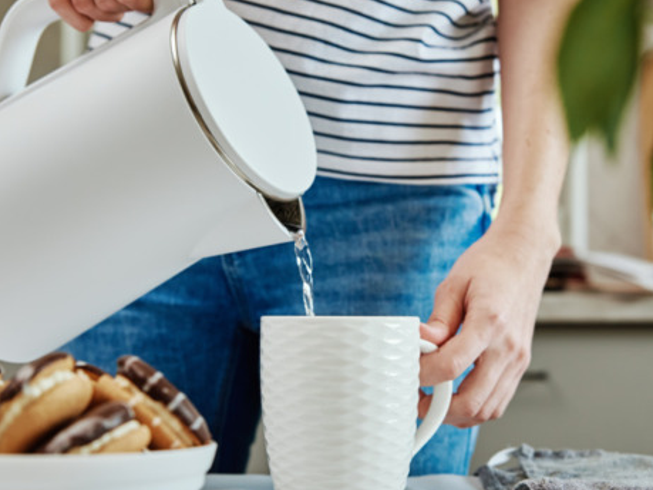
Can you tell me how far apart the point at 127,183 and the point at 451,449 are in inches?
16.4

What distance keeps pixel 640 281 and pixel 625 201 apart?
91cm

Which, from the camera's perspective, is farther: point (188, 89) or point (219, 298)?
point (219, 298)

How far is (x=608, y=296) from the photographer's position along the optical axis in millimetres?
1562

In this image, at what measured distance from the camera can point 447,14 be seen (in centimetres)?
84

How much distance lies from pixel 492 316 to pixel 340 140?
9.8 inches

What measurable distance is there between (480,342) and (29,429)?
1.11 feet

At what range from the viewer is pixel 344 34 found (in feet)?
2.72

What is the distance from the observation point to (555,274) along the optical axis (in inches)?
67.1

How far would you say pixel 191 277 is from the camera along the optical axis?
0.83 meters

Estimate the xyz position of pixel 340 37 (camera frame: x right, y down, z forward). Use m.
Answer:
(0.01, -0.18, 0.83)

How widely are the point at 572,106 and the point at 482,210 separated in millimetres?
651

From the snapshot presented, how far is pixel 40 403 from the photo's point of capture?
0.38 metres

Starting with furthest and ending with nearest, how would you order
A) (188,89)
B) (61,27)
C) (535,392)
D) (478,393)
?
(61,27) > (535,392) > (478,393) > (188,89)

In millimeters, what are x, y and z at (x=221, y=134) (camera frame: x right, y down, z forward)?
(-58, -61, 524)

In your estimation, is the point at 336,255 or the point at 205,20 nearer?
the point at 205,20

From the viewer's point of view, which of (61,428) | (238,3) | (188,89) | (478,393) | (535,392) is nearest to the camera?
(61,428)

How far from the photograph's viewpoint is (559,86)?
0.24 m

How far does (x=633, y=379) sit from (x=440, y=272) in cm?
86

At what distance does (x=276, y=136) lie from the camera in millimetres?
579

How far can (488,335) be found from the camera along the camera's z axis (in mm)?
651

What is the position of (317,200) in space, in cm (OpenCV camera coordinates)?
(-1, -4, 84)

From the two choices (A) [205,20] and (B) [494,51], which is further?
(B) [494,51]
